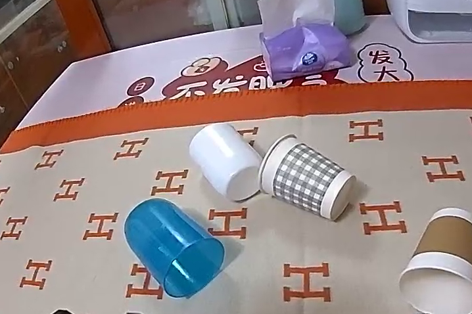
Q: Looking from the camera, on which side of the brown paper cup at (453, 261) would you fail to find the white cup at (227, 160), right or left?
A: right
B: left
A: A: right
Q: To make 'the brown paper cup at (453, 261) is ___ the camera than the white cup at (227, 160)' false, which would you put in the blank, closer to or farther from?
A: farther from
B: closer to
A: A: farther from
Q: If a robot sorting these two by position mixed up its rule and ordered them left-to-right instead of right-to-left, which comes first, the blue plastic cup at (175, 249) or the brown paper cup at (453, 261)?
A: the blue plastic cup
B: the brown paper cup
A: A: the blue plastic cup
